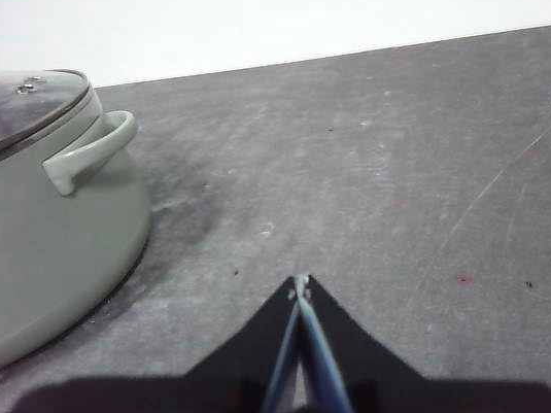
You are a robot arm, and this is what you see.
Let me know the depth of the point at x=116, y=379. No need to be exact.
Around 59 mm
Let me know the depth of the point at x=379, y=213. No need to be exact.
Around 363 mm
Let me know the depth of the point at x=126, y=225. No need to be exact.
Around 338 mm
